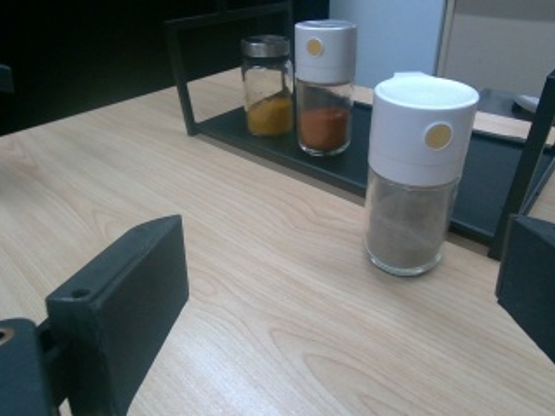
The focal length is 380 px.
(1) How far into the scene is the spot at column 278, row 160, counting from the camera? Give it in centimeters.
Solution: 43.2 centimeters.
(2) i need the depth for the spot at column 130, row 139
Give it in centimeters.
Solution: 52.5 centimeters.
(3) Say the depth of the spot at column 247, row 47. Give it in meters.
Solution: 0.437 meters.
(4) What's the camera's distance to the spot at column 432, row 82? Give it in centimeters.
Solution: 24.0 centimeters.
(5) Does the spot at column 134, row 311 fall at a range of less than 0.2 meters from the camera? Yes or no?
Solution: Yes.
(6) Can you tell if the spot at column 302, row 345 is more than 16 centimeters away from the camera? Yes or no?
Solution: Yes.
